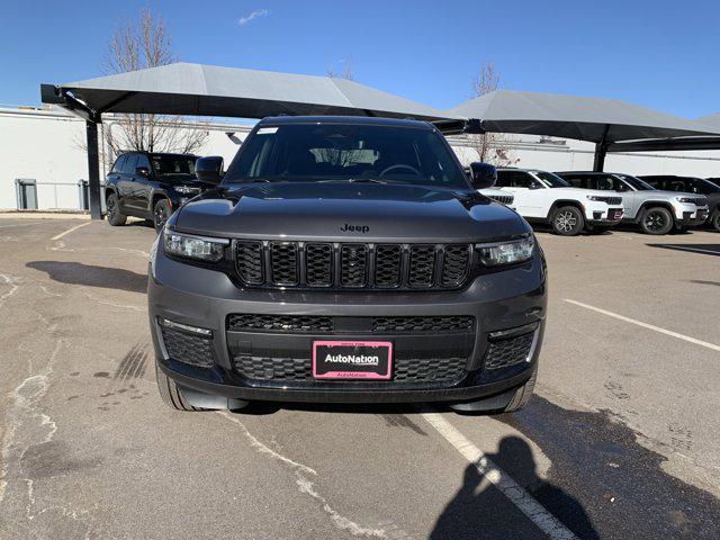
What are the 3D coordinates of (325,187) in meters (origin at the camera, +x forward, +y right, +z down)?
(3.04, -0.20, -0.47)

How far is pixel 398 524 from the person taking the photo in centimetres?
222

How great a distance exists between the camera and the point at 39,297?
5.90 m

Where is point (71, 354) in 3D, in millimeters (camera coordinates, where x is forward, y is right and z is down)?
(4121, -2230, 656)

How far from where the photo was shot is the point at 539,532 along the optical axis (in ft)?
7.15

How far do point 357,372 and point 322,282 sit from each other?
0.42 meters

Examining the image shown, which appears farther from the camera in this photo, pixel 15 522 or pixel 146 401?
pixel 146 401

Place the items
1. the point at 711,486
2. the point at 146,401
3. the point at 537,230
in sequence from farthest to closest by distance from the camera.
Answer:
the point at 537,230 > the point at 146,401 > the point at 711,486

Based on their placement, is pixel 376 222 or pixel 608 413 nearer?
pixel 376 222

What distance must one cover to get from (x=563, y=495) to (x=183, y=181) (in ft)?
34.3

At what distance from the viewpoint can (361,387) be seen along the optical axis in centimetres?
233

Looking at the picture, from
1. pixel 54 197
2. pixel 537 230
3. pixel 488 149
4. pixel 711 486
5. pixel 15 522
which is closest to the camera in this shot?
pixel 15 522

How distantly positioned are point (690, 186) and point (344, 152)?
56.8ft

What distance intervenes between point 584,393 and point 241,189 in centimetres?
266

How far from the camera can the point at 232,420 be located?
3.12m

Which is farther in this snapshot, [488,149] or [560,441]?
[488,149]

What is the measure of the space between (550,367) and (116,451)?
3.09m

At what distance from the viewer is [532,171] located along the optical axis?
50.8ft

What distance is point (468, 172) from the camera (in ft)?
13.4

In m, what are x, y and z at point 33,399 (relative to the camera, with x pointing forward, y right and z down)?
(3.32, -2.03, 0.81)

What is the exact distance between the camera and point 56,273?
7.27m

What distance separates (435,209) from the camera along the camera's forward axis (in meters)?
2.62

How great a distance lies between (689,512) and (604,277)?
6561 mm
